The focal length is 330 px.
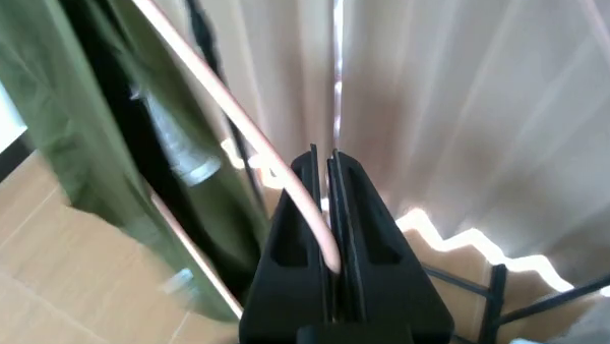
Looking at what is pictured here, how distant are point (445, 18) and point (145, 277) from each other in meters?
1.222

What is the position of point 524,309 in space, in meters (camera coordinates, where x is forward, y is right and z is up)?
(0.913, 0.611, -0.384)

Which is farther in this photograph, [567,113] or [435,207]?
[435,207]

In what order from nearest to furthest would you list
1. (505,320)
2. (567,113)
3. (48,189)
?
(567,113)
(505,320)
(48,189)

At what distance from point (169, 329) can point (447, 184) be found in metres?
1.017

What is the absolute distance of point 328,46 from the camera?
2.252 feet

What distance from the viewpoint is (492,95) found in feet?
1.967

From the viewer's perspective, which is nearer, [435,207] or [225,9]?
[225,9]

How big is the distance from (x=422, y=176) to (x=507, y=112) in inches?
12.27

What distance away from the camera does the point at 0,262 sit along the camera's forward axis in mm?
1272

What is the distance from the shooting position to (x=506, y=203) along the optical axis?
2.699 feet

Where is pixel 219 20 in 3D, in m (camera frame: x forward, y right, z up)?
(0.709, -0.185, 0.325)

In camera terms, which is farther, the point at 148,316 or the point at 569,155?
the point at 148,316

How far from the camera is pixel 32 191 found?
1.378 metres

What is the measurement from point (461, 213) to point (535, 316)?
1.128 feet

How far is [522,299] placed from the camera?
3.120ft

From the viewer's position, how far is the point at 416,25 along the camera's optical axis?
0.558 metres

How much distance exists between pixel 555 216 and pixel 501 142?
0.894 feet

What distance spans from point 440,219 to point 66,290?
1371mm

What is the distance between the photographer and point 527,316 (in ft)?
3.000

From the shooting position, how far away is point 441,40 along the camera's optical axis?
1.831 feet

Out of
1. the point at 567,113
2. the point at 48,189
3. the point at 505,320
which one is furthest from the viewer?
the point at 48,189

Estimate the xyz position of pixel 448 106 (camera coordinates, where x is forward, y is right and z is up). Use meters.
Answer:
(0.663, 0.287, 0.131)
